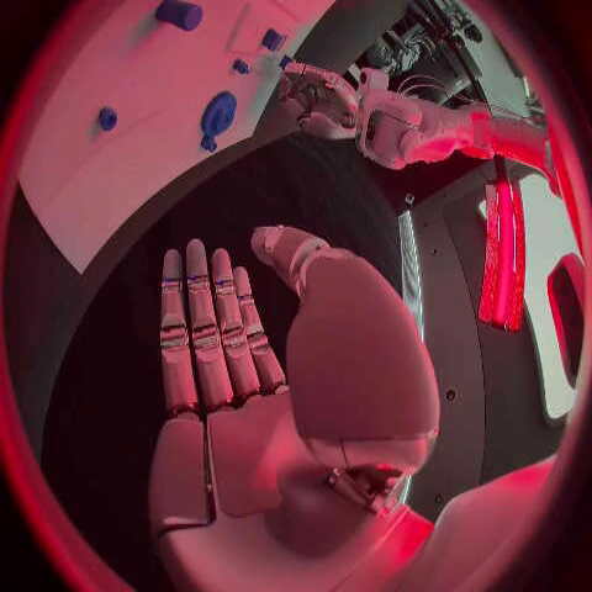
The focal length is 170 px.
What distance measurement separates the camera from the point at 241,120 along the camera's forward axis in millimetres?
237

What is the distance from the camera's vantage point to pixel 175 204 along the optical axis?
24.9 centimetres

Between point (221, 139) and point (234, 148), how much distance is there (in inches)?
3.61

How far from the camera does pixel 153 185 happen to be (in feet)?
0.528

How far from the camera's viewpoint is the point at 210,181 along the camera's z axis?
0.305 m

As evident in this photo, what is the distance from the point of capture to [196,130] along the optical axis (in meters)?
0.164

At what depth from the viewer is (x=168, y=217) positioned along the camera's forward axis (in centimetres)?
23.9

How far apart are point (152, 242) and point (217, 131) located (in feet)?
0.594

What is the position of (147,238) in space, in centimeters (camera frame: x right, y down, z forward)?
(-24.4, -7.7, 21.2)

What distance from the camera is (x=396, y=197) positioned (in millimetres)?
2343

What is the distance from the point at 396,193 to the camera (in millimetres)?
2280

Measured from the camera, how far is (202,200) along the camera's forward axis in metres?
0.295

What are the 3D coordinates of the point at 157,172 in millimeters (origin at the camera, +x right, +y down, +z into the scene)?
(-176, -130, 152)

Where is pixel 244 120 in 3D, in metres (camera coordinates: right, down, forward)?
(-0.090, -0.274, 0.246)
